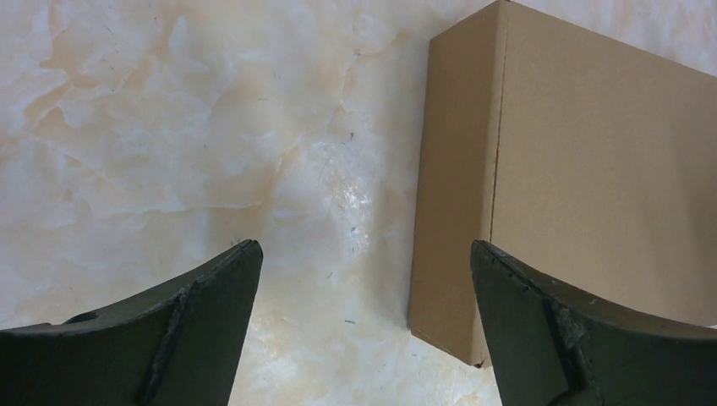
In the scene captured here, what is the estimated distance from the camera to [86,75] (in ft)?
0.520

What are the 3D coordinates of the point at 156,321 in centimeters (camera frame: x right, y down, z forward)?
(-4.3, 2.5, 7.5)

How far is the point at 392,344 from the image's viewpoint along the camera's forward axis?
0.233 meters

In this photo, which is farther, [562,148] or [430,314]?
[430,314]

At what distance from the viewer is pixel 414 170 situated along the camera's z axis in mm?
230

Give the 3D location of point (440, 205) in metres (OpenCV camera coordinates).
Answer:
(0.043, 0.002, 0.209)

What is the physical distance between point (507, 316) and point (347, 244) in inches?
4.62

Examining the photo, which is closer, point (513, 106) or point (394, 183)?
point (513, 106)

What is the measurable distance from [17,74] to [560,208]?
0.256 m

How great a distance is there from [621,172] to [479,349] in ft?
0.429

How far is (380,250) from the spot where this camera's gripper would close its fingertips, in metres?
0.076

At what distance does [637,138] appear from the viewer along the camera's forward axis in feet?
0.694

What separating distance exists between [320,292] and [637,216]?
0.192m

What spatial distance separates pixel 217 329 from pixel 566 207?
0.176m

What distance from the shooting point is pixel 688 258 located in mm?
236

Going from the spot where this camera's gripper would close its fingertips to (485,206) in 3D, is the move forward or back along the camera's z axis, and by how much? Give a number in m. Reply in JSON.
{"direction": "forward", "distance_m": 0.027}

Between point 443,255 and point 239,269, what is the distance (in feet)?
0.384

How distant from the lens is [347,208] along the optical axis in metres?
0.213

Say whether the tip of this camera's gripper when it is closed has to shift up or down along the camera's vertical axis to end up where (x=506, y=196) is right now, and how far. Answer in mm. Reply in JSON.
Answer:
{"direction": "up", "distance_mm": 22}

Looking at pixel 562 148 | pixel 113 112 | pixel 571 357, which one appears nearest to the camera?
pixel 571 357

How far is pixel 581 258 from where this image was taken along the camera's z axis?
19.8cm

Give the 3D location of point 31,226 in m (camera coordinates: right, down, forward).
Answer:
(-0.143, 0.010, 0.155)

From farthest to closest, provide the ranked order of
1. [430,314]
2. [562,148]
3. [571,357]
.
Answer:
[430,314], [562,148], [571,357]

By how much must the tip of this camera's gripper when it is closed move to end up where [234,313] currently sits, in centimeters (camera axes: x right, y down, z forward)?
(-4.2, 1.7, -3.0)

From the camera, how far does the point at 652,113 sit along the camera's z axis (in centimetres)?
21.6

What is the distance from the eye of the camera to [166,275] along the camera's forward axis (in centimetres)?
17.7

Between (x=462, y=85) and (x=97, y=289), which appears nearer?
(x=97, y=289)
